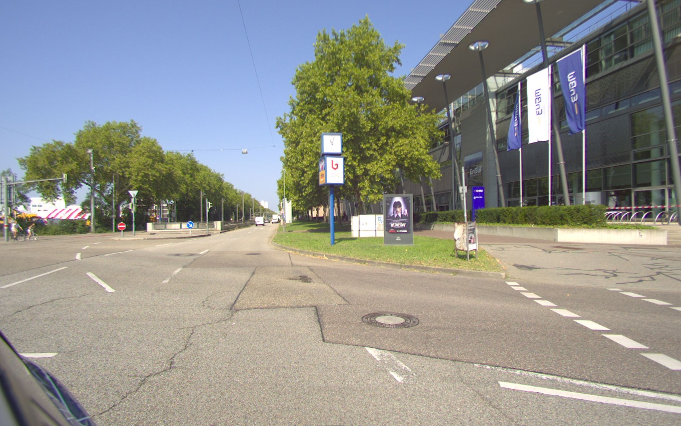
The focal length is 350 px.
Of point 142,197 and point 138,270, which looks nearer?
point 138,270

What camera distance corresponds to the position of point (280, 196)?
184 ft

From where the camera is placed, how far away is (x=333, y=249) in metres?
15.6

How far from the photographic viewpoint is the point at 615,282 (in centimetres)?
830

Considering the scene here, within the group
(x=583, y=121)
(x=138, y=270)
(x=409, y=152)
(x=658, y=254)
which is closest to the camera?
(x=138, y=270)

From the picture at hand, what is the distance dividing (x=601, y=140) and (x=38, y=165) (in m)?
64.7

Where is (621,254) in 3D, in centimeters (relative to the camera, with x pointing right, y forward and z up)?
(1011, 1249, -146)

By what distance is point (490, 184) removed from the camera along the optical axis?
44.8m

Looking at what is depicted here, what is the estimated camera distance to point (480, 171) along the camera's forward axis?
4559cm

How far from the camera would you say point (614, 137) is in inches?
1142

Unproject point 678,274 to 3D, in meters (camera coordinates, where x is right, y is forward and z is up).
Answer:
(8.58, 8.84, -1.53)

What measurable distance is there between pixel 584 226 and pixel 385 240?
1011 cm

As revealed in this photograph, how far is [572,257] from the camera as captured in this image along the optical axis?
12.1 m

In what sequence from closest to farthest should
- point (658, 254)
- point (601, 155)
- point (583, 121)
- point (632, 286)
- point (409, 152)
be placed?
point (632, 286), point (658, 254), point (583, 121), point (409, 152), point (601, 155)

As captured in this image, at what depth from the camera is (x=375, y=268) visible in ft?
36.9

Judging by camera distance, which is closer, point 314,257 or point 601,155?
point 314,257

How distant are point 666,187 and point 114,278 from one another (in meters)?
33.6

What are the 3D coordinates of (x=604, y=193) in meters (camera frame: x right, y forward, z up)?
(23.08, 30.30, 1.55)

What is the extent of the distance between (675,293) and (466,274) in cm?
414

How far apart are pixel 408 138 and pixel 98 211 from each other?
4873 cm

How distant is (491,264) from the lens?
1026 cm

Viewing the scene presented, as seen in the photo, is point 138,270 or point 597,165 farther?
point 597,165

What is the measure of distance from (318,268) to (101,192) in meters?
56.4
